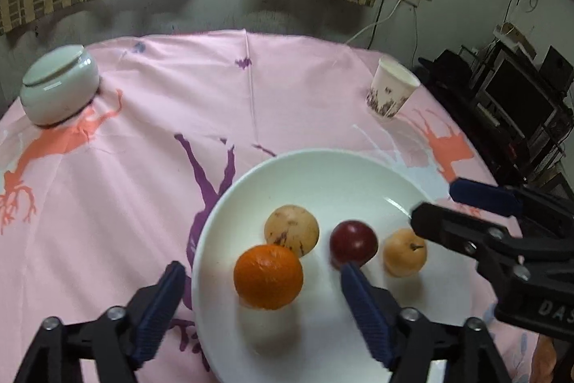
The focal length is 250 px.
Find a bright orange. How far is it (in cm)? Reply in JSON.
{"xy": [267, 274], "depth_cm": 14.5}
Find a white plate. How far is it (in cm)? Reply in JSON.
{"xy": [299, 365], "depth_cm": 15.0}
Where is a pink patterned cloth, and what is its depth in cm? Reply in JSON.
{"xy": [72, 215], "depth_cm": 19.1}
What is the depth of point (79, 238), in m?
0.18
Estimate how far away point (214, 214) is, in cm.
17.8
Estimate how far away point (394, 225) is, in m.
0.23
